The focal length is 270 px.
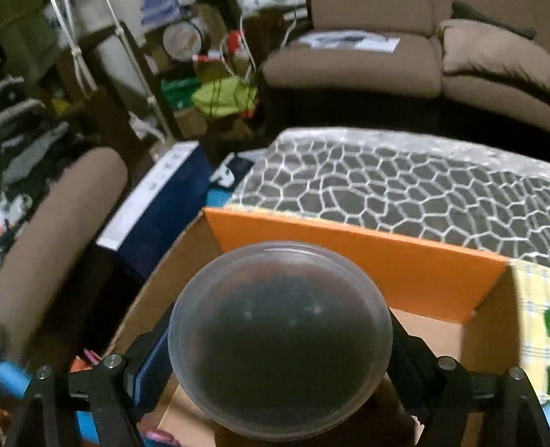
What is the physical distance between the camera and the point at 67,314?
51.6cm

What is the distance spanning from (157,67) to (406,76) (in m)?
1.362

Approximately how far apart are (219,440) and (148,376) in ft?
0.418

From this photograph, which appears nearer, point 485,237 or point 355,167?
point 485,237

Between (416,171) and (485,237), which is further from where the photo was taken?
(416,171)

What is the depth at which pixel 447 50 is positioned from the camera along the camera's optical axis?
54.6cm

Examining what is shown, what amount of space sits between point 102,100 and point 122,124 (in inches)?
3.81

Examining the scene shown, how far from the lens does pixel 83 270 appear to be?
22.12 inches

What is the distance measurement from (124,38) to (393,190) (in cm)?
105.8

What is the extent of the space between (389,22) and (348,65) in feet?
1.898

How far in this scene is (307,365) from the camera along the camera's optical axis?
78 millimetres

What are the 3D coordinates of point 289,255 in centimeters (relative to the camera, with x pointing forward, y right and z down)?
(10.3, 0.5, 1.2)

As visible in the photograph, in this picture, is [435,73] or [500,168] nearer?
[500,168]

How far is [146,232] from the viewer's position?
0.634m

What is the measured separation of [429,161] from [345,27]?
1.114 meters

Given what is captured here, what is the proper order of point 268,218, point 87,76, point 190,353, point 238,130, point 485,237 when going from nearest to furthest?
point 190,353 < point 268,218 < point 485,237 < point 87,76 < point 238,130

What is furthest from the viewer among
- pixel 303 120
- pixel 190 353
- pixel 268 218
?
pixel 303 120

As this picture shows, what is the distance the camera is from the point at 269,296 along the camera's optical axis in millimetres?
94

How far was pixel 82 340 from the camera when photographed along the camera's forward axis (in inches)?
21.80

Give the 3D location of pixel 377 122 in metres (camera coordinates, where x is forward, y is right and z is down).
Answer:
(0.832, 0.351, -0.349)

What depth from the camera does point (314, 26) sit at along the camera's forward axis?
107.5 cm

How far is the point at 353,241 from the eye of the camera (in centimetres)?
17.1

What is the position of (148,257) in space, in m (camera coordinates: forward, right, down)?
(0.648, -0.332, 0.087)
